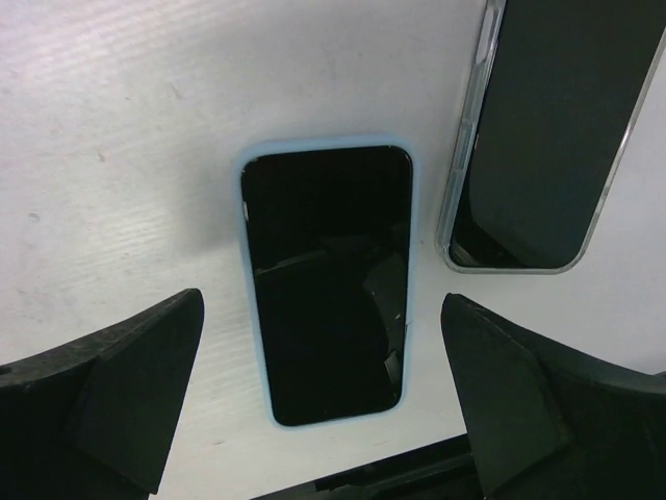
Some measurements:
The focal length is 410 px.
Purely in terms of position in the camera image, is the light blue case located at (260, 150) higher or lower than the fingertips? higher
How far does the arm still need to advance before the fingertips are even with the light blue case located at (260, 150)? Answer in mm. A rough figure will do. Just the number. 51
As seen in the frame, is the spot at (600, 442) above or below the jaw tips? below
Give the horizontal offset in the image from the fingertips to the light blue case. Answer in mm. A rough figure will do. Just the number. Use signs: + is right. -25
